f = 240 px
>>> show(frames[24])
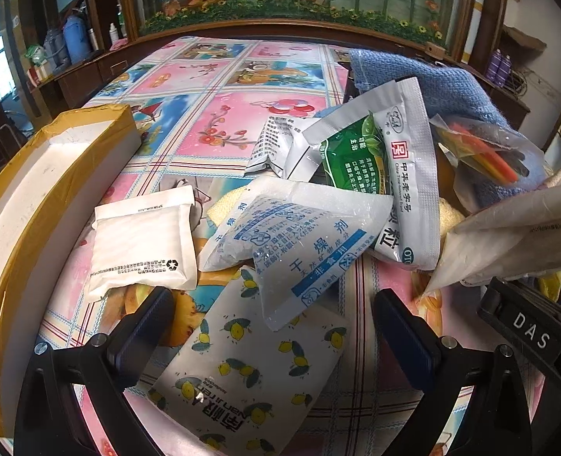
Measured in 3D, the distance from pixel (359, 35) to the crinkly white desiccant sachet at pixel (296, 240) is 1236 millimeters.
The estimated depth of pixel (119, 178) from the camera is 162 millimeters.
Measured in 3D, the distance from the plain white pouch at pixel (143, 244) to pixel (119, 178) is 88 millimeters.
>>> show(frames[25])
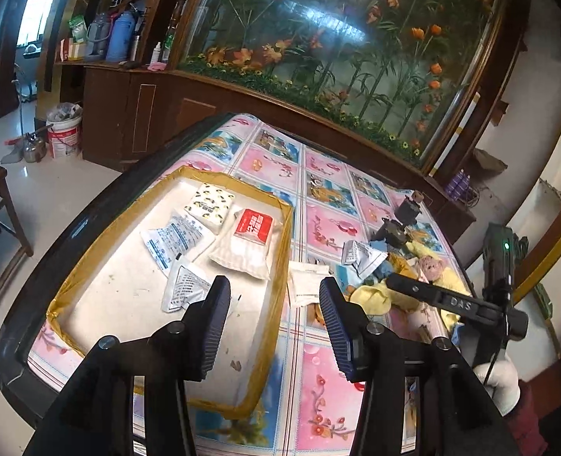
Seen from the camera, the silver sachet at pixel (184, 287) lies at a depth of 216 millimeters.
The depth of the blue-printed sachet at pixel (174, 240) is 244 millimeters.
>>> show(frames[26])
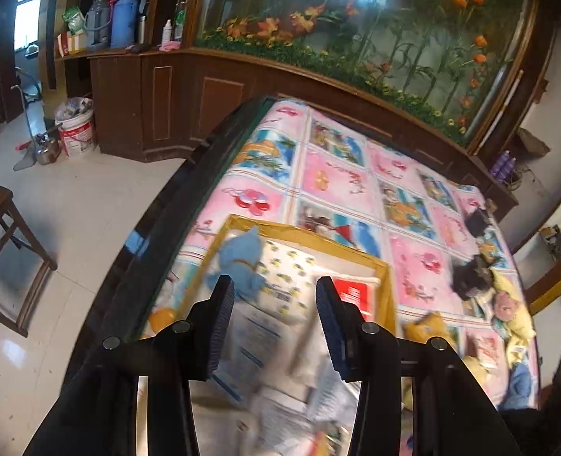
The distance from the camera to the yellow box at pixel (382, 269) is 243 millimeters.
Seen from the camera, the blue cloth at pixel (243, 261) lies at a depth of 199 millimeters.
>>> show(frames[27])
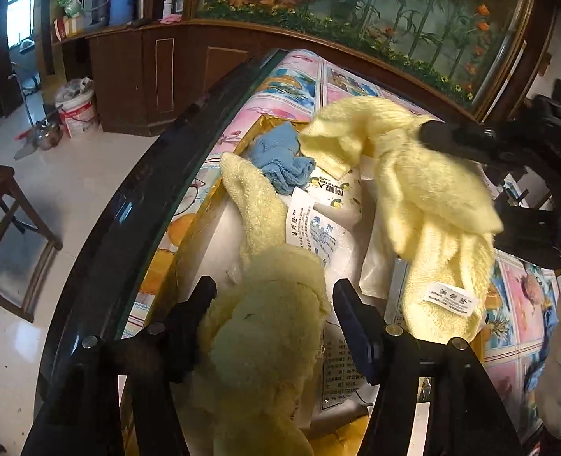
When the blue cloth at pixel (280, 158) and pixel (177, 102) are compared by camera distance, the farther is pixel (177, 102).
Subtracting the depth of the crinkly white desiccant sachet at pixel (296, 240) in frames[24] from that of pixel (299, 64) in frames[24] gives 231 millimeters.
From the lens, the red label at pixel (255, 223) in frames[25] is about 302 millimeters away.
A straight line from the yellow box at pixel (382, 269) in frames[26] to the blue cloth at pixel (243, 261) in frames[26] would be 150 millimeters long.
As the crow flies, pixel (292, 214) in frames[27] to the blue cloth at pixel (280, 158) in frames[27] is 39 millimeters.
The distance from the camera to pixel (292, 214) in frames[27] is 148 millimeters.
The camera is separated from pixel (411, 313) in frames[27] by 93 millimeters.
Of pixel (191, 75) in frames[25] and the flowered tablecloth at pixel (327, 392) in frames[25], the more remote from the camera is pixel (191, 75) in frames[25].
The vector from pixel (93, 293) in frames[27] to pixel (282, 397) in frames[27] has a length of 129 millimeters.
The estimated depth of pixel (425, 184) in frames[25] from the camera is 1428 millimeters.
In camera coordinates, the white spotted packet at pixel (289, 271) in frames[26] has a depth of 223 millimeters.
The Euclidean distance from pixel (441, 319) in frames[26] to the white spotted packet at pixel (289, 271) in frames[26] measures 215 millimeters.
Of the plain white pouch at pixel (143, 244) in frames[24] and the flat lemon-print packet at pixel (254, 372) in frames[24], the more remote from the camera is the plain white pouch.
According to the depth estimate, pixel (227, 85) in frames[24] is 257 millimeters from the camera.
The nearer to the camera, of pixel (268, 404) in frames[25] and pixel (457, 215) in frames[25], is pixel (268, 404) in frames[25].
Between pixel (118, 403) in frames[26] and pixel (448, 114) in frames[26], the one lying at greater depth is pixel (448, 114) in frames[26].
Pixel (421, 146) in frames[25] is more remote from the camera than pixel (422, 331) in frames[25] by 1053 millimeters.
